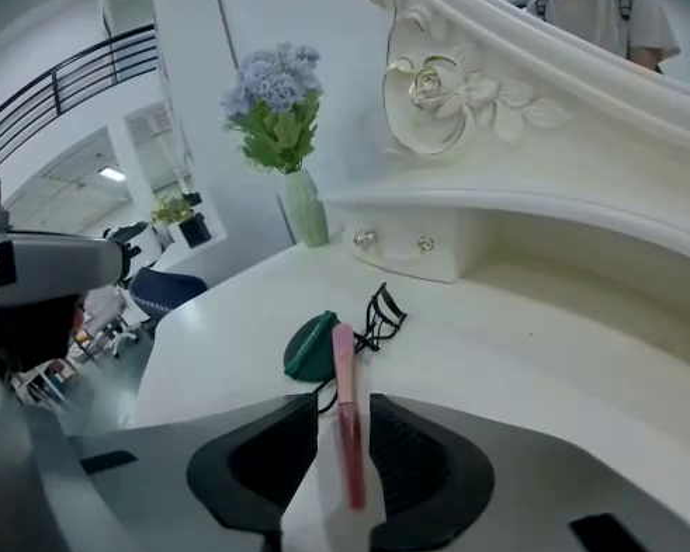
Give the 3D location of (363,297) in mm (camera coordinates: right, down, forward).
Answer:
(18, 21, 205)

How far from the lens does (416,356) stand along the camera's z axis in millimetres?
132

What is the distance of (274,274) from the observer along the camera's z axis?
1.014 feet

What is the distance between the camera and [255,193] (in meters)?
0.76

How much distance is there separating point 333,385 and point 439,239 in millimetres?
142

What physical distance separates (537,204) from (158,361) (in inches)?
14.93

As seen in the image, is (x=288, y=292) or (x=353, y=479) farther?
(x=288, y=292)

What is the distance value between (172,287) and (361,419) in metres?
0.70

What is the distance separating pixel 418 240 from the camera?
185 mm

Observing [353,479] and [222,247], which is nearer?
[353,479]

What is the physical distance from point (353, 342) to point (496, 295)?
129 millimetres

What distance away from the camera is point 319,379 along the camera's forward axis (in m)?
0.13

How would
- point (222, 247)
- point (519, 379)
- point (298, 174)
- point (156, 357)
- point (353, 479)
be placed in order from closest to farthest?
point (353, 479), point (519, 379), point (156, 357), point (298, 174), point (222, 247)

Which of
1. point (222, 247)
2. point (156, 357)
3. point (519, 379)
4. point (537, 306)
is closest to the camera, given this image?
point (519, 379)

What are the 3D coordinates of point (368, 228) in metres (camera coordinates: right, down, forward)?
(0.025, -0.051, 0.225)

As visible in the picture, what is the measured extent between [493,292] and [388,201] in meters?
0.12

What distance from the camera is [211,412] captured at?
0.414 feet

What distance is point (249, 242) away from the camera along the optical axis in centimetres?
80.4

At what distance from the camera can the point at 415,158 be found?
260mm

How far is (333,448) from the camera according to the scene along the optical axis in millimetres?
92

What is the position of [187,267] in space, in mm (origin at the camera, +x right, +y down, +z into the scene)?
(-584, -39, 688)

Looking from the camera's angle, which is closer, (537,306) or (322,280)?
(537,306)

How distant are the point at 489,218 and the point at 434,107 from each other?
13.7 cm
